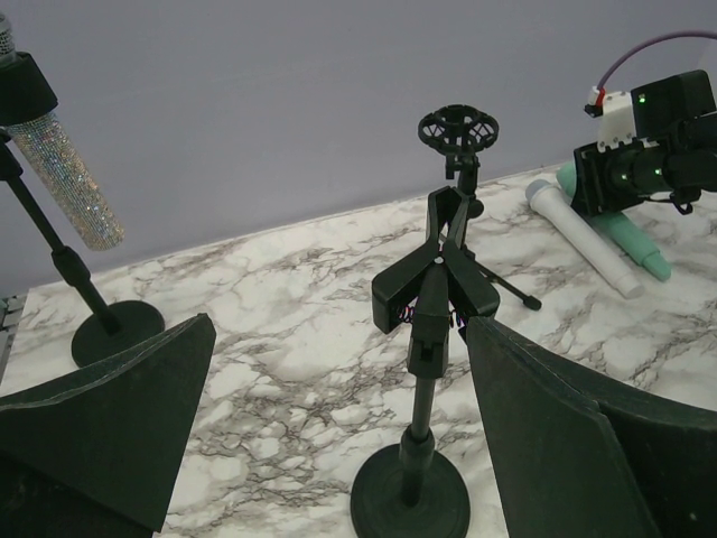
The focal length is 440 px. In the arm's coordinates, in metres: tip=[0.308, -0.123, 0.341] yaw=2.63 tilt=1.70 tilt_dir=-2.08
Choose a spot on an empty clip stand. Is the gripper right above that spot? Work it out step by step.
Empty clip stand: at (431, 336)
Spot straight below the gripper: below the picture
Offset right in the picture ≈ 0.035 m
Offset up in the picture ≈ 0.021 m
Picture right, in the arm's axes = (cos(yaw), sin(yaw)) = (cos(2.63), sin(2.63)) = (-0.872, 0.490)
Picture up, in the arm's axes = (-sin(yaw), cos(yaw)) = (-0.490, -0.872)
Move = offset right · picture right + offset up · picture up = 0.035 · (-0.872, 0.490) + 0.021 · (-0.490, -0.872) = (-0.041, -0.001) m
New position = tip + move = (0.308, -0.123) + (-0.041, -0.001) = (0.267, -0.124) m
Distance to move = √((-0.041)² + (-0.001)²) = 0.041 m
Lined up (within 0.02 m)? 0.041 ≥ 0.02, so no
